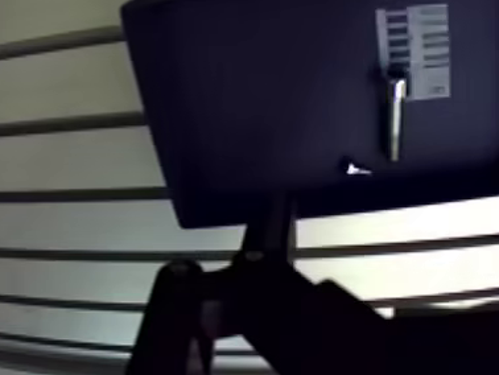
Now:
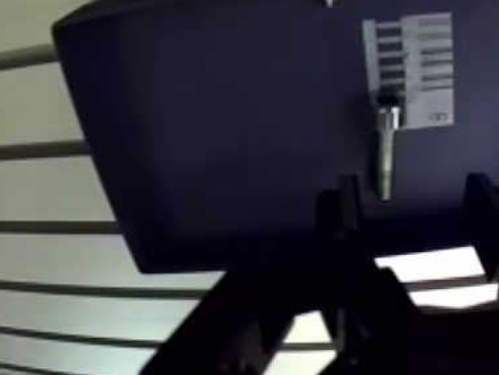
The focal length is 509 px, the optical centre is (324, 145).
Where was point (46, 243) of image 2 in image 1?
[88, 210]
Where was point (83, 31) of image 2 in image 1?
[147, 13]
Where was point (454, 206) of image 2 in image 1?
[454, 166]
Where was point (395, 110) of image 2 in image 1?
[402, 83]
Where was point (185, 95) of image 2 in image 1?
[226, 71]
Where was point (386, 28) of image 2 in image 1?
[394, 15]
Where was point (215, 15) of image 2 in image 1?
[255, 4]
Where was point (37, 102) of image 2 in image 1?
[91, 78]
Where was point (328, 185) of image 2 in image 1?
[345, 149]
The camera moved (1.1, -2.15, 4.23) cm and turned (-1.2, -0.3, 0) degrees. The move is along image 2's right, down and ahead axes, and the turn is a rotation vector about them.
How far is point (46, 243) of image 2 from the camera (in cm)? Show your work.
Match in image 1: (88, 210)
Lens distortion: too large to triangulate
Depth ≈ 26.0 cm
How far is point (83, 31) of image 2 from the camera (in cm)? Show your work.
Match in image 1: (147, 13)
Lens distortion: too large to triangulate
Depth ≈ 18.0 cm
